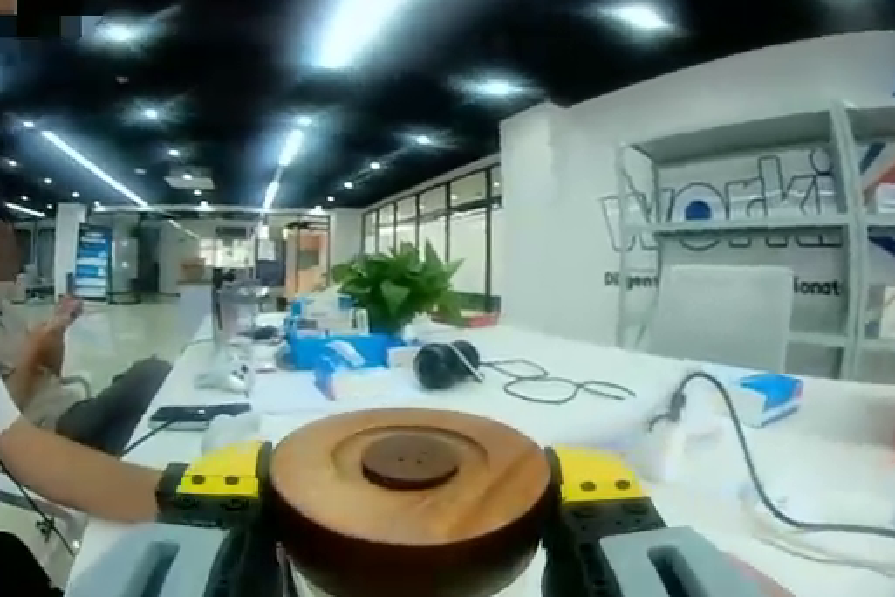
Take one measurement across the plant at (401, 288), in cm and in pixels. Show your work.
True span ≈ 18.8 cm
Opposite edges: (393, 254), (409, 322)
Span in pixels = √((409 − 393)² + (322 − 254)²) = 70 px
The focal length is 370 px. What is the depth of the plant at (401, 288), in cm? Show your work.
Distance from the camera = focal length × true span / span in pixels = 370 × 18.8 / 70 = 99.4 cm
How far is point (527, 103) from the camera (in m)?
3.271
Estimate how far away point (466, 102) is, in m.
3.363
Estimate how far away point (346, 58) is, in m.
2.573
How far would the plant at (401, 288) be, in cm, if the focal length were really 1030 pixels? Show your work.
Distance from the camera = focal length × true span / span in pixels = 1030 × 18.8 / 70 = 276.6 cm
